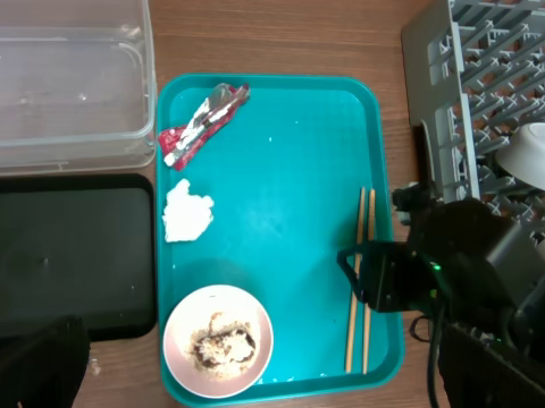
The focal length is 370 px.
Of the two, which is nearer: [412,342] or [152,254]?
[152,254]

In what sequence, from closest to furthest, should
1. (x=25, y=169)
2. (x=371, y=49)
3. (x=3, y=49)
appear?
(x=25, y=169) < (x=3, y=49) < (x=371, y=49)

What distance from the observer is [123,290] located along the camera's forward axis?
17.16 inches

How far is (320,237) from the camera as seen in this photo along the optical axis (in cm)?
49.1

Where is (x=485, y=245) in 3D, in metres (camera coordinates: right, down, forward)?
(0.136, 0.027, 0.237)

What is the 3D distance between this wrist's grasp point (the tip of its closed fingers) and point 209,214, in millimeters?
360

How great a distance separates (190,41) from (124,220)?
0.857ft

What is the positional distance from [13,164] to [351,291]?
1.432ft

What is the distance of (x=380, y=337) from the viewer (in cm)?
48.6

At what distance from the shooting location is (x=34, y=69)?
18.01 inches

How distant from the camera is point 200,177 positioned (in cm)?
47.5

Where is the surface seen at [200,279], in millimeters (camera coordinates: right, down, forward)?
(-89, 94, 455)

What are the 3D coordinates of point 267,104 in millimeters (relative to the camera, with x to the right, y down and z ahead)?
(-7, -136, 508)

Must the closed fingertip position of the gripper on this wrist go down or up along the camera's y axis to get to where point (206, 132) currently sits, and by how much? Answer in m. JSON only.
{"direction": "up", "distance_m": 0.122}

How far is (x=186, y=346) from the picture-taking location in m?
0.417

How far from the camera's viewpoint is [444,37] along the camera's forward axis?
1.579 ft

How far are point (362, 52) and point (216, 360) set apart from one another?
471 mm

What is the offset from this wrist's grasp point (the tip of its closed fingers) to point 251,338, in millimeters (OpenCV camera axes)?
(-22, 122, 332)

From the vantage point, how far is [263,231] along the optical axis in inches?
18.85

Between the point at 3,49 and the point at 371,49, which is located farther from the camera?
the point at 371,49

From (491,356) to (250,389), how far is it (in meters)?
0.419

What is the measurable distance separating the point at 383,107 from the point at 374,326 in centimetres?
31.1

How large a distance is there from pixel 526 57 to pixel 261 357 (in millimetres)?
583

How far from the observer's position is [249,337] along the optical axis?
426 mm

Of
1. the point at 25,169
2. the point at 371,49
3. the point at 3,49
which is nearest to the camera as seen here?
the point at 25,169

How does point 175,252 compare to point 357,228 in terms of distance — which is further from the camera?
point 357,228

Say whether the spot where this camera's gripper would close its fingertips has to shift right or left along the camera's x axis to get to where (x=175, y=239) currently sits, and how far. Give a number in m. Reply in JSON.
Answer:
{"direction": "left", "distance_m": 0.113}
